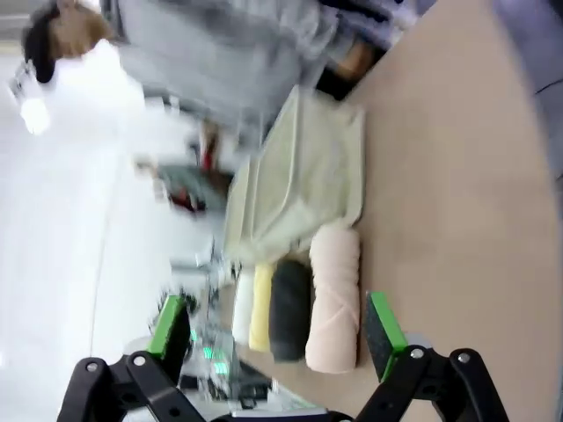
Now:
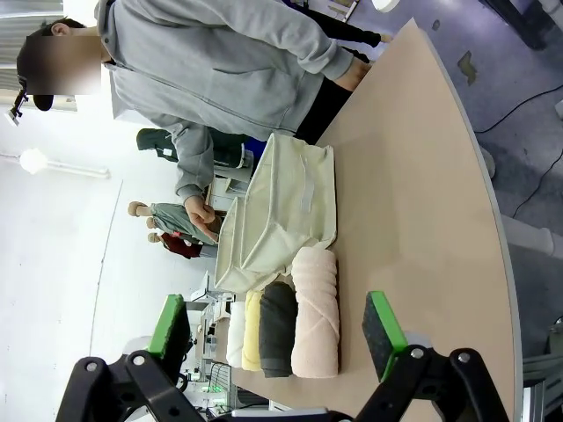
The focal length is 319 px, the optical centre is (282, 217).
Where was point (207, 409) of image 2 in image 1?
[209, 378]
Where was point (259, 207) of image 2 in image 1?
[274, 174]
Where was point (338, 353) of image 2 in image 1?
[357, 346]
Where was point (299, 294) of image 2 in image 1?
[317, 279]
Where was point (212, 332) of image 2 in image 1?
[216, 298]
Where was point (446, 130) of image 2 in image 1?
[505, 105]
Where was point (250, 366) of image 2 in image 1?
[257, 345]
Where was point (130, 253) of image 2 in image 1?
[137, 213]
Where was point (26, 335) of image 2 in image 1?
[31, 297]
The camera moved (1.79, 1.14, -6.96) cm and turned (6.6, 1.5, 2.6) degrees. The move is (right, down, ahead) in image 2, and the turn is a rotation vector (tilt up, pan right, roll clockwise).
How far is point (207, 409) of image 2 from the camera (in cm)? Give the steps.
Same point in image 1: (209, 378)
Lens distortion: too large to triangulate
Depth by eye ≈ 187.5 cm
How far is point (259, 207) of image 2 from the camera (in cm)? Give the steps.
Same point in image 1: (274, 174)
Lens distortion: small
Corrected for the turn = (274, 174) rotated by (-6.6, -1.5, -2.6) degrees = (265, 212)
Disparity in x = 265 - 259 = 6 px, too small to triangulate
Depth by eye ≈ 77.3 cm
